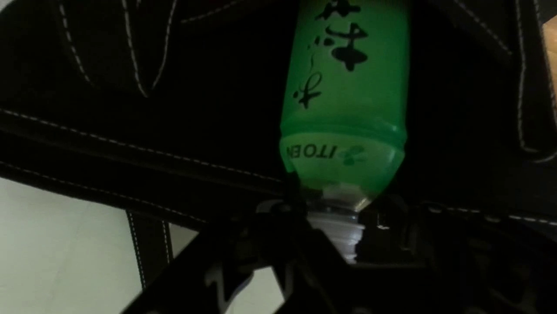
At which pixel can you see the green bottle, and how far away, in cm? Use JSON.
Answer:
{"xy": [346, 96], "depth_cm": 14.9}

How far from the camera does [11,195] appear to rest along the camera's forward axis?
0.302 m

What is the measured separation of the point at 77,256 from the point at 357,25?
315 mm

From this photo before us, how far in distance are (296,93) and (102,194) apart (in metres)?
0.162

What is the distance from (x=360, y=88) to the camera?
149 millimetres

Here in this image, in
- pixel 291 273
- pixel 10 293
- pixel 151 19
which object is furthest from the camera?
pixel 10 293

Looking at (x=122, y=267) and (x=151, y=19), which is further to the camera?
(x=122, y=267)

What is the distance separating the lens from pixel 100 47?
0.492 ft

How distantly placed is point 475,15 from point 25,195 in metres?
0.382

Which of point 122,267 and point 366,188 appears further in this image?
point 122,267

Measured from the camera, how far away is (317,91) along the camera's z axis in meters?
0.155

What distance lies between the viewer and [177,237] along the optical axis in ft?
1.059

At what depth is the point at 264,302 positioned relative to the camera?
34.5cm

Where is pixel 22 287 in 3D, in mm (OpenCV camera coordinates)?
(-227, 114, 282)

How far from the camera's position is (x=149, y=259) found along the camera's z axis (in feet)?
0.936

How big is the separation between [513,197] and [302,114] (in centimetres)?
12.5

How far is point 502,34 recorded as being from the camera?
15.7 centimetres

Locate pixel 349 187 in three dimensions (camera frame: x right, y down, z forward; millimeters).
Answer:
(31, 13, 146)
